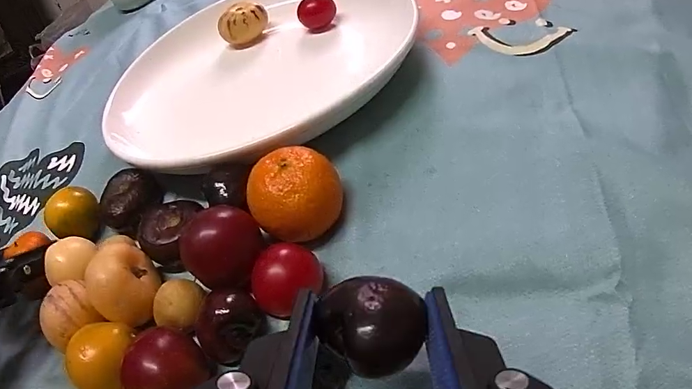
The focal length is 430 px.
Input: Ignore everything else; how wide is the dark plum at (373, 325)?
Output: 3.0 cm
